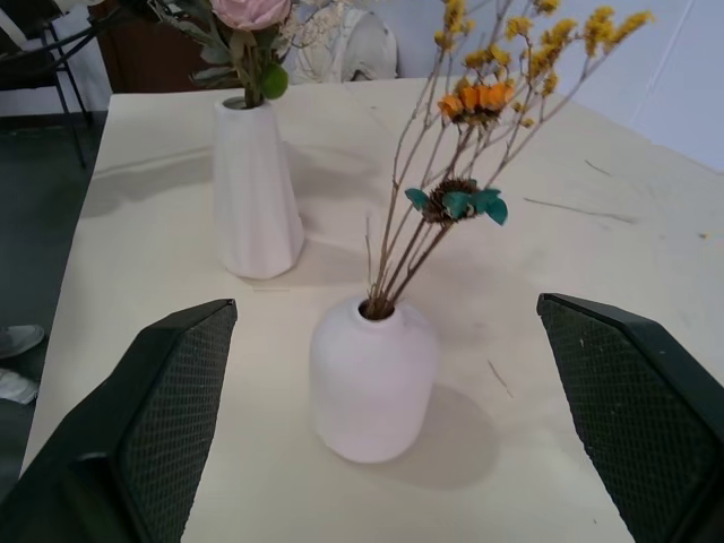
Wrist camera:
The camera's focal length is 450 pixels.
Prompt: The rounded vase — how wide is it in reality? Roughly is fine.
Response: 3 inches wide.

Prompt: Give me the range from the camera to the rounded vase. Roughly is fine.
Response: I'd estimate 9 inches.

